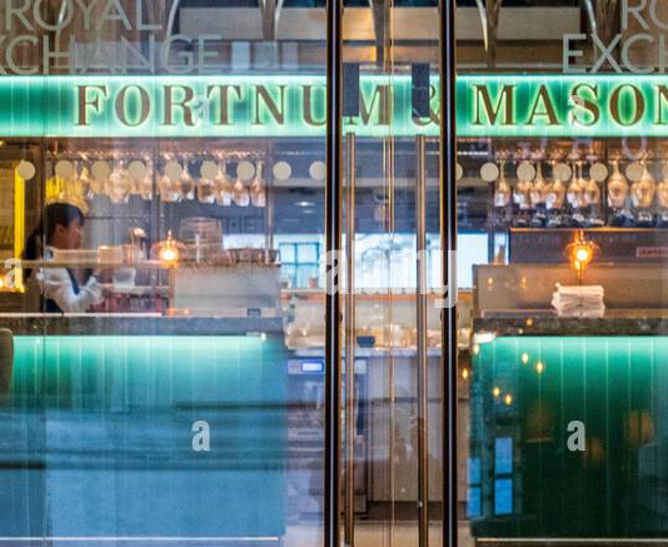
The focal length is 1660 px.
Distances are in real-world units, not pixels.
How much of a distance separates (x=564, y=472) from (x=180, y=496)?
119cm

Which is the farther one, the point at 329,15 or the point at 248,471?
the point at 248,471

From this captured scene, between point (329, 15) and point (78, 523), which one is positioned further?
point (78, 523)

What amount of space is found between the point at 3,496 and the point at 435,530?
53.5 inches

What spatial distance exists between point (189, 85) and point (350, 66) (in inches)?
22.6

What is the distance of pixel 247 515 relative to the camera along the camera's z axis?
508 cm

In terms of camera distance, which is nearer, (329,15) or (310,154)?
(329,15)

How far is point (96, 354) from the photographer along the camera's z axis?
200 inches

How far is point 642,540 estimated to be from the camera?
508cm

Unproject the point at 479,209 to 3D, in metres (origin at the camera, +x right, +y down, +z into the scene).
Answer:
(0.43, -0.19, 4.86)

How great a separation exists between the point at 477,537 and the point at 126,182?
1.50m

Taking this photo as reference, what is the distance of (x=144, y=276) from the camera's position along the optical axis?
4974mm

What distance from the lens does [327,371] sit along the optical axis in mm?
3974

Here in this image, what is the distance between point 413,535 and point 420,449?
303mm

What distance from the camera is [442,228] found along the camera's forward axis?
400 centimetres

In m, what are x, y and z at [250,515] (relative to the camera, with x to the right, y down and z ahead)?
(-0.25, 0.74, 5.08)

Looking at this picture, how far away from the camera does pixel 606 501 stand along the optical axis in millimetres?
5093

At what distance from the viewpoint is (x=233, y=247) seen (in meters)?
4.88

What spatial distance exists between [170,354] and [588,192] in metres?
1.35

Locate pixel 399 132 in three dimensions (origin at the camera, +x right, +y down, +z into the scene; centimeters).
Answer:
(18, -39, 462)

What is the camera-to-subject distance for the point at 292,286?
4.85 m
